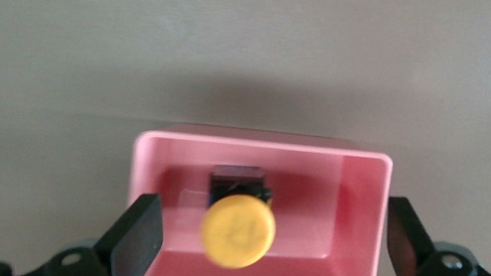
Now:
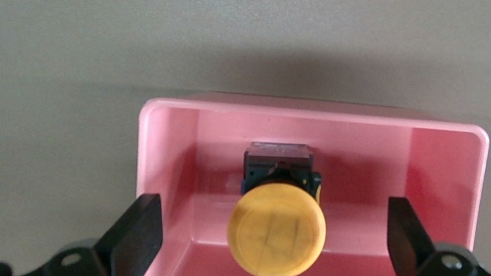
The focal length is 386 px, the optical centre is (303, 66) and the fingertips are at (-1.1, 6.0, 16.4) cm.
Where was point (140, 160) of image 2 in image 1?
[133, 178]
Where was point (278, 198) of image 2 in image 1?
[239, 206]
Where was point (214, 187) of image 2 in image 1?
[182, 201]
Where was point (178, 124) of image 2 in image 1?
[159, 150]
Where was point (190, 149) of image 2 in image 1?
[165, 170]
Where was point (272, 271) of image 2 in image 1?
[233, 261]
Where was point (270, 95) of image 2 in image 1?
[232, 127]
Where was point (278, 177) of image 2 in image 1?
[239, 191]
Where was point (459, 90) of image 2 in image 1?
[380, 125]
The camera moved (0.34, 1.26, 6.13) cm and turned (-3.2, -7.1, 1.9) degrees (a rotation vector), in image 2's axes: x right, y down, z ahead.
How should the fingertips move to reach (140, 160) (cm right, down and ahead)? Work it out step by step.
Match in image 1: (133, 178)
Lens distortion: small
Without the rotation = (133, 178) rotated by (3.2, 7.1, -1.9) degrees = (193, 155)
Disparity in x = 193 - 140 = 53 px
Pixels from centre = 193 - 303 = -110 px
Depth = (focal length · move right - pixels from centre · move ahead) / disparity = (386 · 0.34 - (-110) · 6.13) / 53 = (131.24 - (-674.3)) / 53 = 805.54 / 53 = 15.2 cm
Right of the camera = (x - centre x) · depth / focal length = (140 - 303) · 15.2 / 386 = -6.4 cm
Down from the camera = (y - centre y) · depth / focal length = (160 - 66) · 15.2 / 386 = 3.7 cm
Offset = (right, down, depth) - fingertips = (-6.4, 3.7, 15.2) - (-1.1, 6.0, 16.4) = (-5.3, -2.3, -1.2) cm
Between the fingers? no
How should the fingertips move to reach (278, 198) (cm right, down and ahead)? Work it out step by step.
Match in image 1: (239, 206)
Lens distortion: small
Without the rotation = (239, 206) rotated by (3.2, 7.1, -1.9) degrees = (292, 182)
Disparity in y = 182 - 198 = -16 px
Pixels from centre = 182 - 66 = 116 px
Depth = (focal length · move down - pixels from centre · move ahead) / disparity = (386 · 1.26 - 116 · 6.13) / (-16) = (486.36 - 711.08) / (-16) = -224.72 / (-16) = 14.0 cm
Right of the camera = (x - centre x) · depth / focal length = (278 - 303) · 14.0 / 386 = -0.9 cm
Down from the camera = (y - centre y) · depth / focal length = (198 - 66) · 14.0 / 386 = 4.8 cm
Offset = (right, down, depth) - fingertips = (-0.9, 4.8, 14.0) - (-1.1, 6.0, 16.4) = (0.2, -1.2, -2.4) cm
Between the fingers? maybe
